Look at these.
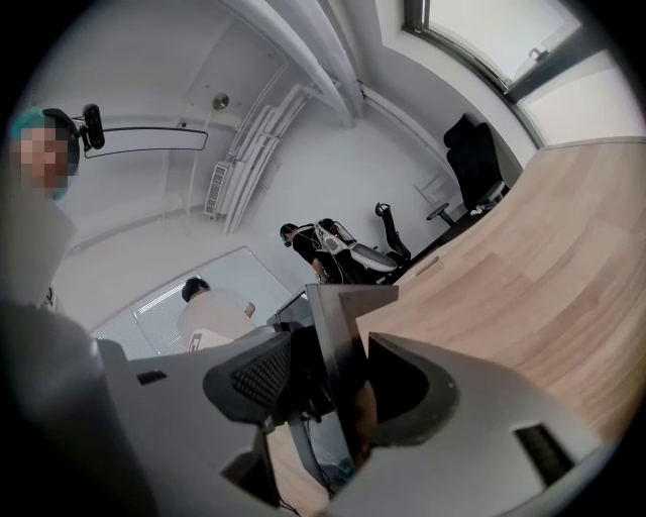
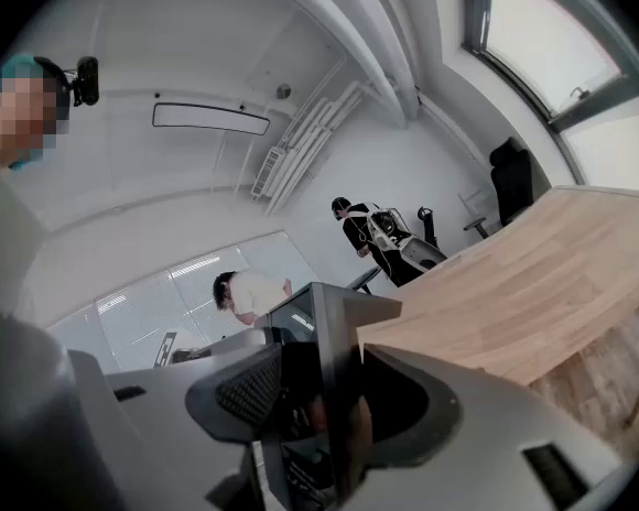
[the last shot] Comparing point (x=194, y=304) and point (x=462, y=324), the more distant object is point (x=194, y=304).
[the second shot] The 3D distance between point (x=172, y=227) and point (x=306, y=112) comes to 2.7 metres.
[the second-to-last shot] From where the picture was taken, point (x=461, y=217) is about 1.0 metres away.
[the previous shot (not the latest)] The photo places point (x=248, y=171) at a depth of 2.0 metres.
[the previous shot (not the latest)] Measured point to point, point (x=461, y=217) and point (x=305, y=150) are 2.2 metres apart.
